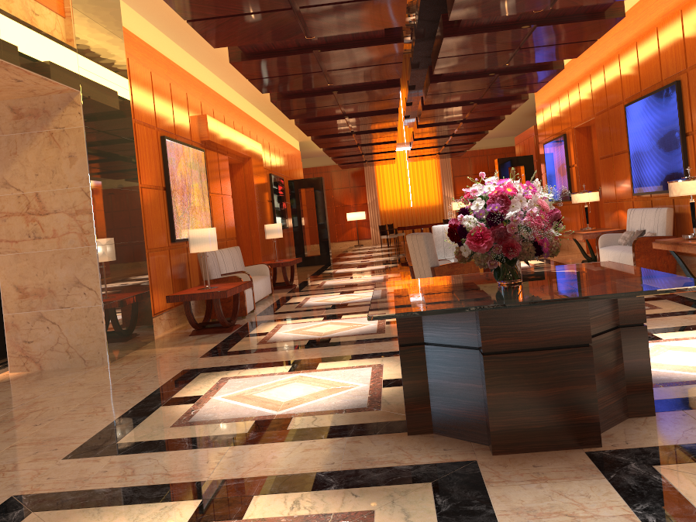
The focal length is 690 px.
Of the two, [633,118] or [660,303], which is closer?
[660,303]

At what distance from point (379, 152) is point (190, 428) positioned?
18995 mm

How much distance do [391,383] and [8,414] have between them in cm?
288

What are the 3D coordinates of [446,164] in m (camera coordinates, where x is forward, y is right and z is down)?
(30.41, 4.40, -4.30)

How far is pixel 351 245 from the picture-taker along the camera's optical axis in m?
31.1

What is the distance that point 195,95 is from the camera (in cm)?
1124

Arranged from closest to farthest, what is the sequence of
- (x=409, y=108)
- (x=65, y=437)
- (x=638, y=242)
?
(x=65, y=437) → (x=638, y=242) → (x=409, y=108)

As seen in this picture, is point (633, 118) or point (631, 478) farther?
point (633, 118)

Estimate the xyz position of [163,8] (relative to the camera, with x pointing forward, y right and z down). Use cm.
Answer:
(880, -241, -329)

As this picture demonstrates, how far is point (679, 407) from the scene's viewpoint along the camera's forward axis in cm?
378

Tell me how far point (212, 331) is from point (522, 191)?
17.8ft

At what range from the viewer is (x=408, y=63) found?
13.4 meters

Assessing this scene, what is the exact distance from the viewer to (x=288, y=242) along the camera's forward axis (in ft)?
64.5

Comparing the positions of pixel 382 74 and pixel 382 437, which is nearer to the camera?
pixel 382 437

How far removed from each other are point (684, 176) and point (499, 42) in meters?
2.99

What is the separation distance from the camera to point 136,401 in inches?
205

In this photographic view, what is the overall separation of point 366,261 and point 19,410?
14272 mm

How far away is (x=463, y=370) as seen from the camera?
11.7 ft

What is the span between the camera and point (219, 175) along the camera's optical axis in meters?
12.3

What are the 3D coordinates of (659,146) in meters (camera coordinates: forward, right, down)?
(9.65, 4.40, -1.62)

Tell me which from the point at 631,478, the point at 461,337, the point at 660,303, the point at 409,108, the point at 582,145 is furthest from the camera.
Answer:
the point at 409,108

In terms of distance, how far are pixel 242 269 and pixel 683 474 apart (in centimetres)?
941

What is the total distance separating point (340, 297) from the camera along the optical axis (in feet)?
35.7
